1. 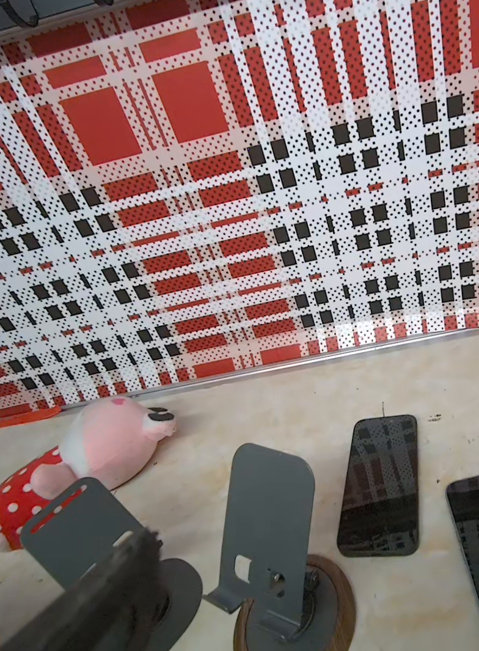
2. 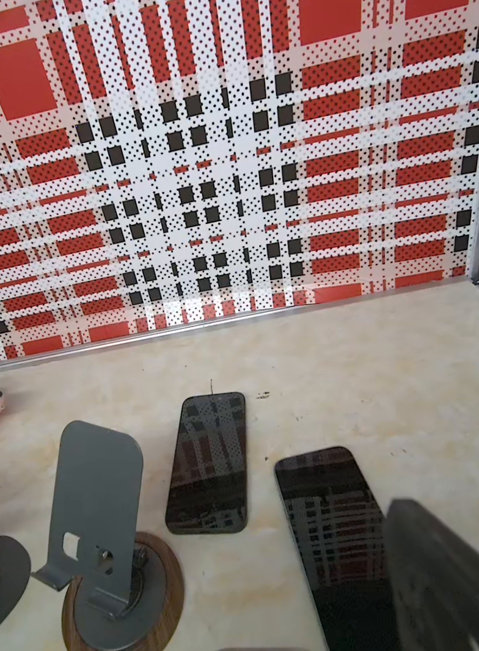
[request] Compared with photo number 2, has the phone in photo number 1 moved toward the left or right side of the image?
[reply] right
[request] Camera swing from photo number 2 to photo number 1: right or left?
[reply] left
